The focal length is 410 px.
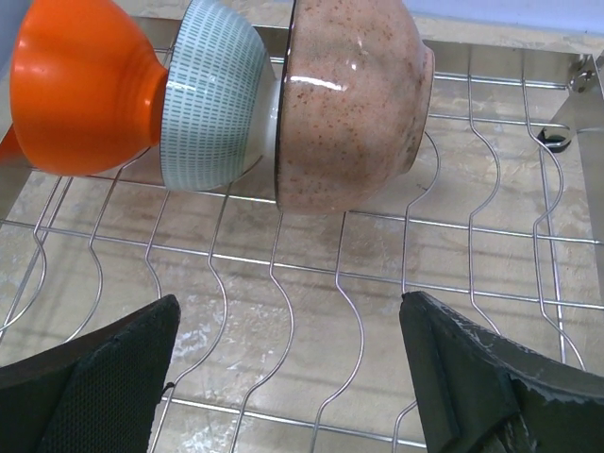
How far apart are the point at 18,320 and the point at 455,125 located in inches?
14.03

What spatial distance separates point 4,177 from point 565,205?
38.7cm

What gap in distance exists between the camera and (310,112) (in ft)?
0.541

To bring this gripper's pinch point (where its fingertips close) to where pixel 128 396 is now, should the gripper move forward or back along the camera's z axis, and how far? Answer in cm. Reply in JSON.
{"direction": "back", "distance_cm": 4.4}

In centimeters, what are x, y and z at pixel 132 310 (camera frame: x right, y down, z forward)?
(-11.6, 5.7, 28.1)

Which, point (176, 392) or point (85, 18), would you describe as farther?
point (176, 392)

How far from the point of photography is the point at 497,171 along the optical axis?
0.308 metres

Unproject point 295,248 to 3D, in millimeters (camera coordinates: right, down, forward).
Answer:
(-4, 16, 292)

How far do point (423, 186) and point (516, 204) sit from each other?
0.228 ft

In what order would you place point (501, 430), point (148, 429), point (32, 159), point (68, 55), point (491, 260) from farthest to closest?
point (491, 260)
point (32, 159)
point (68, 55)
point (148, 429)
point (501, 430)

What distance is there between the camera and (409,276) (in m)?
0.277

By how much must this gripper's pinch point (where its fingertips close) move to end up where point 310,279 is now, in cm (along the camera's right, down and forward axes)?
(0.8, 1.1, 13.3)

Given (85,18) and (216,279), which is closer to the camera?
(85,18)

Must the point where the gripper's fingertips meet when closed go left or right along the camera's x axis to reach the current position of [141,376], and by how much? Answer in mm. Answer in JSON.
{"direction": "left", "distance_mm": 42}

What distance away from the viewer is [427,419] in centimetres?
11.6

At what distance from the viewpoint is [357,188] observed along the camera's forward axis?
0.191m

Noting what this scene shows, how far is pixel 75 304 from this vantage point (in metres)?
0.286

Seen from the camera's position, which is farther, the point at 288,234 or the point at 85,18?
the point at 288,234

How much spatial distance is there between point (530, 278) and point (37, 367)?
28.2 centimetres

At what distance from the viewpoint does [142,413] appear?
11.3 cm

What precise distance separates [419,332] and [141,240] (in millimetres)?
239

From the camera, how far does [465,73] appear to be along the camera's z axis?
0.945 feet

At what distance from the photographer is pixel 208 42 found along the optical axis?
20.5 cm

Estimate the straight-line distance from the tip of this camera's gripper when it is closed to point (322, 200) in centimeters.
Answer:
6.2

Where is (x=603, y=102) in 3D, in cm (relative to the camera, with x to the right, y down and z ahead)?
(18.5, -7.6, 24.0)

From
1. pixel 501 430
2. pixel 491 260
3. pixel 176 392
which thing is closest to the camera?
pixel 501 430

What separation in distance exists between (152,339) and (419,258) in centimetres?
20.6
